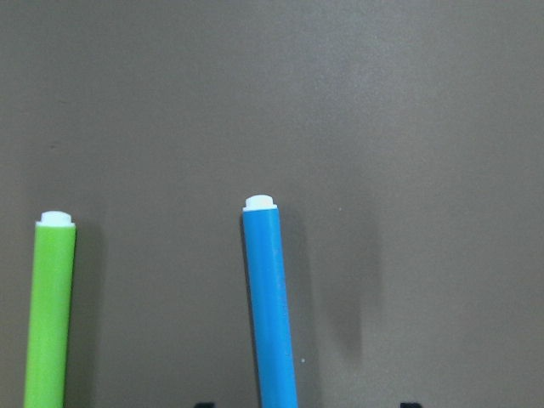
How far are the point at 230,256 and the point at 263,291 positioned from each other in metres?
0.02

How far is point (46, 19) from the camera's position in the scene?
0.17m

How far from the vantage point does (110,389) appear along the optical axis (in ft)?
0.55

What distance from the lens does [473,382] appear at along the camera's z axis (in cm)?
17.1

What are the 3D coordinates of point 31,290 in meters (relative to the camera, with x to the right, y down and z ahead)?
(-0.104, 0.038, 0.168)

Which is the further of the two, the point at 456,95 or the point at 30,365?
the point at 456,95

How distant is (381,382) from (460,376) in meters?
0.04

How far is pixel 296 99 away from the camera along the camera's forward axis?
0.17 metres

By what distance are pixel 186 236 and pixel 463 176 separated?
0.410 feet

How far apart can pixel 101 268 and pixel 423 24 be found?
179 millimetres

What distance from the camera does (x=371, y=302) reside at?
171 mm

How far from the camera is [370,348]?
170mm

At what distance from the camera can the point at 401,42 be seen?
0.17 meters

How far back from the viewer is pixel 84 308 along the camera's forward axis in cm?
16.8

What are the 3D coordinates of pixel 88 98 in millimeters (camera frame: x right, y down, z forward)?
(-80, -46, 172)

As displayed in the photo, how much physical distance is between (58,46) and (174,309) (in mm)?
127

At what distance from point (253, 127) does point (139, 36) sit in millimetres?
65

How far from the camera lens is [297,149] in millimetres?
173

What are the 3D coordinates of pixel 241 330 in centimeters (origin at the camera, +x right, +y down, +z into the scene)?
(-1.3, 5.5, 17.0)
